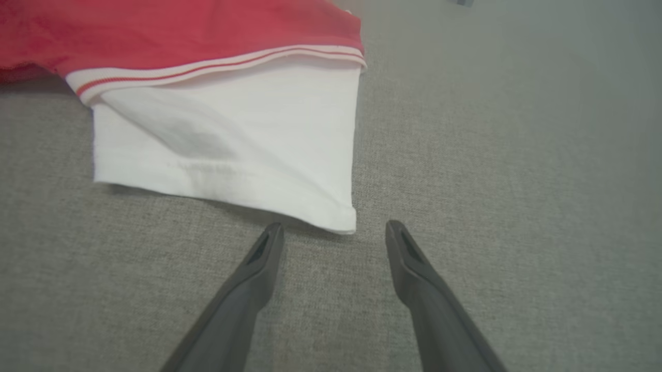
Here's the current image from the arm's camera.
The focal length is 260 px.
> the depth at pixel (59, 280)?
~94 millimetres.
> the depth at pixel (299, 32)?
~167 millimetres.
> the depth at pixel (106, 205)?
~107 millimetres.
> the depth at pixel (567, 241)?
~133 millimetres.
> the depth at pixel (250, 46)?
~154 millimetres.
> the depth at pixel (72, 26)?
~142 millimetres.
